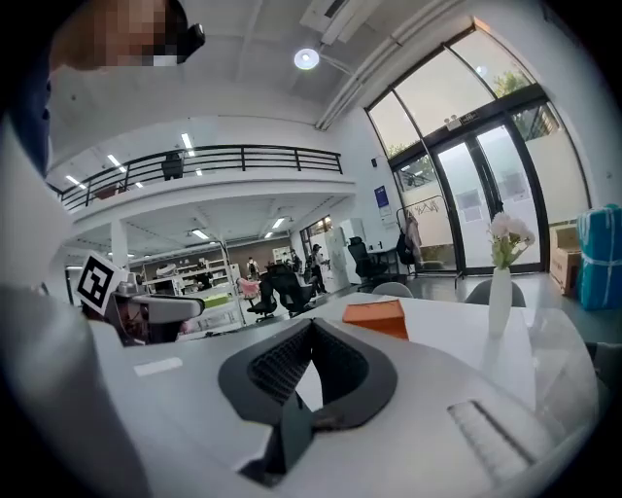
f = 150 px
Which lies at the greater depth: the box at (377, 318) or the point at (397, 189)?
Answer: point at (397, 189)
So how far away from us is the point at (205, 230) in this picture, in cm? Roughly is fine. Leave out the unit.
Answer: 369
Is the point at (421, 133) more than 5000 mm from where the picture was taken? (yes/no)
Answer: No.
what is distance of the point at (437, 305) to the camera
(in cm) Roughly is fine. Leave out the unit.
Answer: 50
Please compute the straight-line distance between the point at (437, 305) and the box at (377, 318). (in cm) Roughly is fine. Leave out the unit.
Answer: 31
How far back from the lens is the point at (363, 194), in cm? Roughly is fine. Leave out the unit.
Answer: 332
